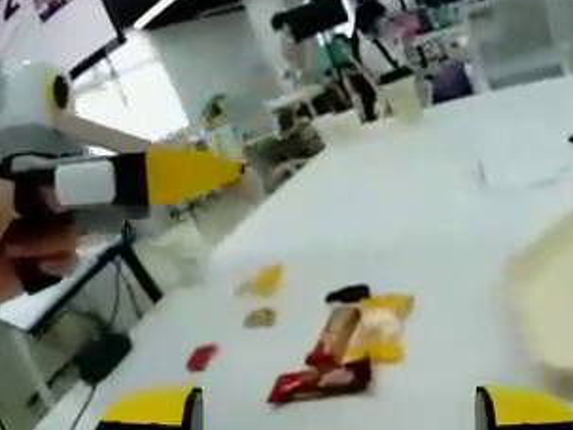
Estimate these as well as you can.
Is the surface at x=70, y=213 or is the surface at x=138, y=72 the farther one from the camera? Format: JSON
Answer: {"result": "surface at x=138, y=72"}
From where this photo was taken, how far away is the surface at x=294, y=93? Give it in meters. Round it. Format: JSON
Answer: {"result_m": 3.9}
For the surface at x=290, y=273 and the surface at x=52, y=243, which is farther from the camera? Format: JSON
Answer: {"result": "surface at x=290, y=273"}
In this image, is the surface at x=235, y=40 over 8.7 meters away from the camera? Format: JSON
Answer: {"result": false}
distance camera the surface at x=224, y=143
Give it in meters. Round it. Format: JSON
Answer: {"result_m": 3.9}
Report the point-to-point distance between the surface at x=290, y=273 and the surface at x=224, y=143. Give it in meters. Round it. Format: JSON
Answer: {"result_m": 3.5}
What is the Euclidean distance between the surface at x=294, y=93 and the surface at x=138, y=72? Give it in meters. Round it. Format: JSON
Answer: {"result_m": 2.2}
